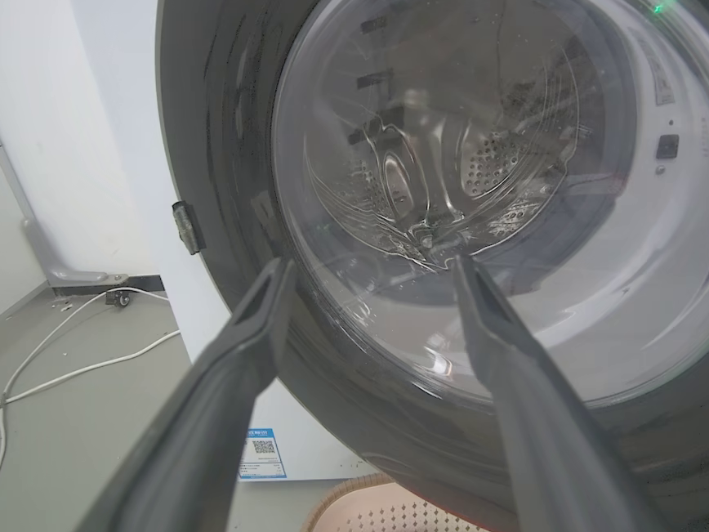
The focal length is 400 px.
the spot at pixel (118,368) depth value: 90.0 centimeters.
the spot at pixel (257,516)-the spot at pixel (124,393) closer to camera: The spot at pixel (257,516).
nearest to cam (the spot at pixel (278,516)|the spot at pixel (21,52)): The spot at pixel (278,516).
